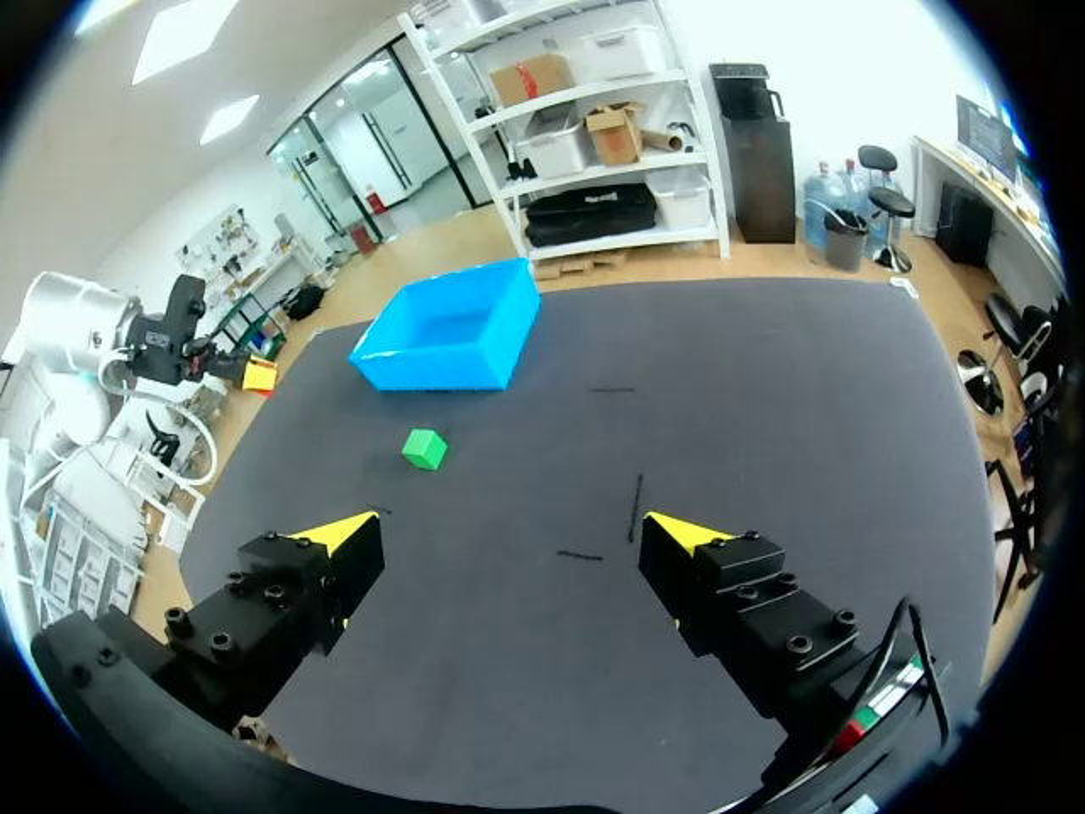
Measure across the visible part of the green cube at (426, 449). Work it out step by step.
Physical size ≈ 4.3 cm
Edges: (408, 439), (443, 459)
Size in the image = √((443 - 408)² + (459 - 439)²) = 40 px
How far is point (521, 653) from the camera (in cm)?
21.3
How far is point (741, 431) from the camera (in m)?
0.262
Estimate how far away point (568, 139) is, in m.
1.284
